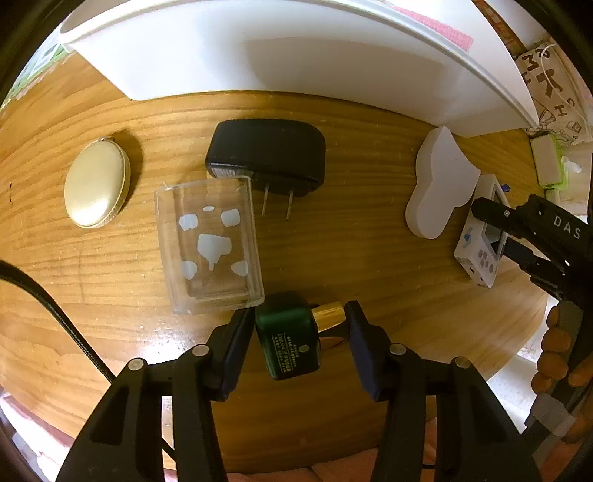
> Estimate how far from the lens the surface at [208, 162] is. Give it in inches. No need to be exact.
About 4 inches
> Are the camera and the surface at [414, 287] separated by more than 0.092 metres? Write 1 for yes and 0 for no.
1
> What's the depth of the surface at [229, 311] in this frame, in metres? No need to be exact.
About 0.13 metres
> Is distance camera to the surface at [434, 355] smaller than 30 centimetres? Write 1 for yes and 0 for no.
1
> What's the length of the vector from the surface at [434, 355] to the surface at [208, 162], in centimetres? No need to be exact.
About 23 centimetres
